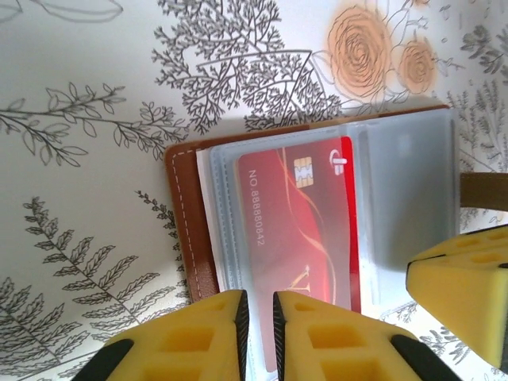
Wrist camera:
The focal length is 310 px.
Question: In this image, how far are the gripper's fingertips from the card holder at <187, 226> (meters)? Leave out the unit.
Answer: 0.04

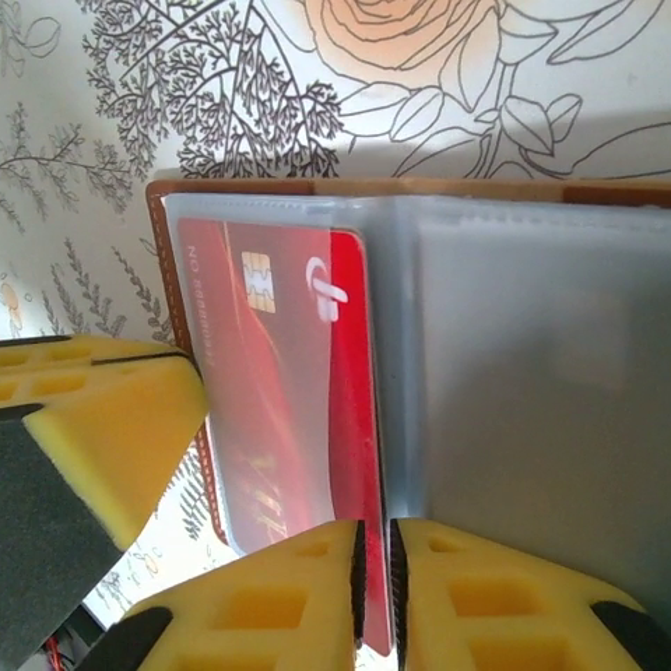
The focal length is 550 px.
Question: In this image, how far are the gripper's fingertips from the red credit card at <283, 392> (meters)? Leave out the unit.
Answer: 0.03

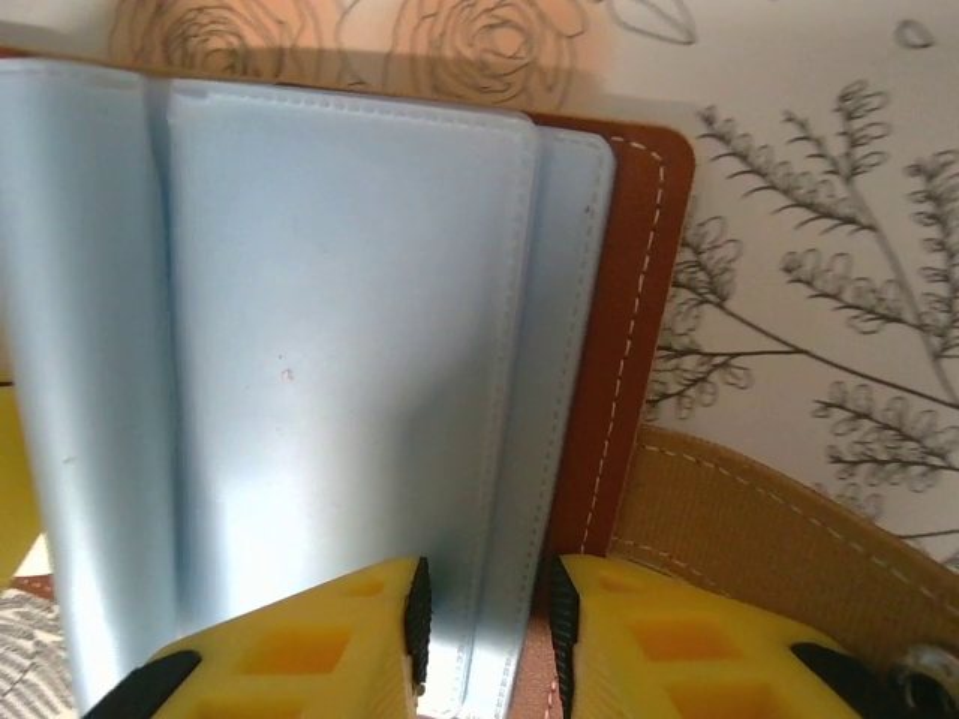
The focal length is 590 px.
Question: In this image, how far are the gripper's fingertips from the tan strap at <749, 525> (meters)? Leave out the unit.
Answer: 0.04

